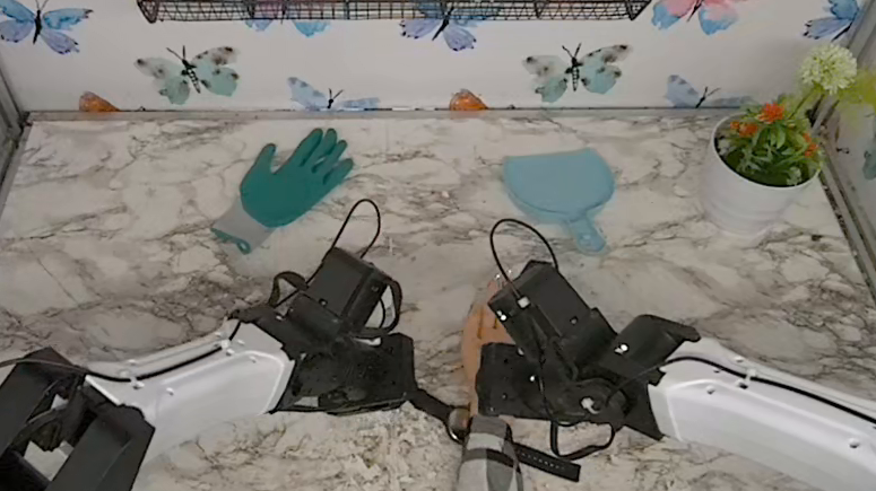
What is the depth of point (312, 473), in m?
0.90
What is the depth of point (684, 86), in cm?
124.9
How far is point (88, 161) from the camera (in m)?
1.19
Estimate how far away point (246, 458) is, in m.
0.91
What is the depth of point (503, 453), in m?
0.86
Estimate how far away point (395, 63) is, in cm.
121.4
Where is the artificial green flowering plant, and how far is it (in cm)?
(756, 141), 97.4 cm
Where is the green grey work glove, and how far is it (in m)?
(271, 196), 1.135 m
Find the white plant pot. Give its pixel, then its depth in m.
(763, 175), 1.031 m
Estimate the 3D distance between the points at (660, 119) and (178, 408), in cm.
91.0
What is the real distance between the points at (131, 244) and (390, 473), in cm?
44.6
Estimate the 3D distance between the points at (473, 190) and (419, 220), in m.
0.09
